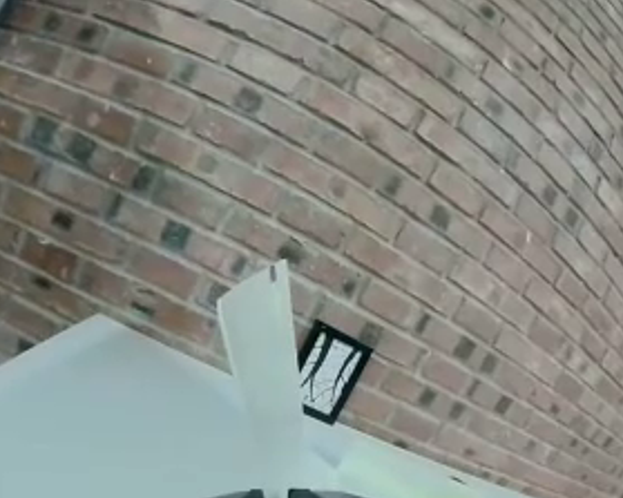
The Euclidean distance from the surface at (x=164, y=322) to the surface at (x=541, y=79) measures 0.857 metres.
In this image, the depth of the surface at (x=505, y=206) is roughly 0.614 metres.
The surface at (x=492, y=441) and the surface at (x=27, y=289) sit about 0.988 metres from each other.
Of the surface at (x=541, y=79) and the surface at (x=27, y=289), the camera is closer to the surface at (x=27, y=289).
